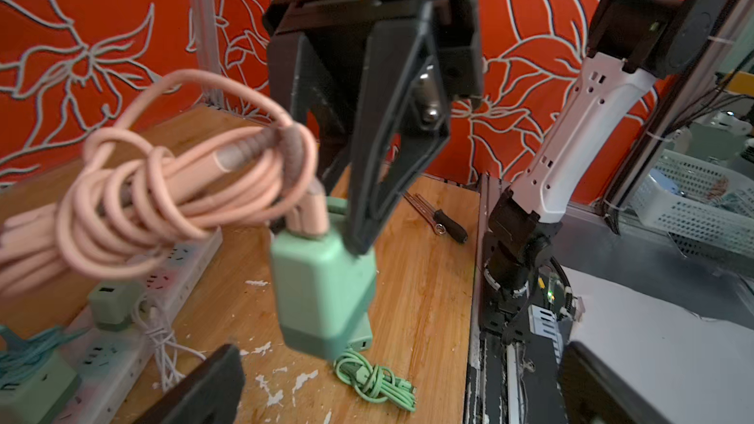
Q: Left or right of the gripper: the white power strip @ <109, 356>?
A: Left, no doubt.
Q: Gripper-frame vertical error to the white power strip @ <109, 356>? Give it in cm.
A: It's 20.1 centimeters down.
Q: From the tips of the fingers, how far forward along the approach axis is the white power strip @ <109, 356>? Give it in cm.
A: 14.9 centimeters along the approach axis.
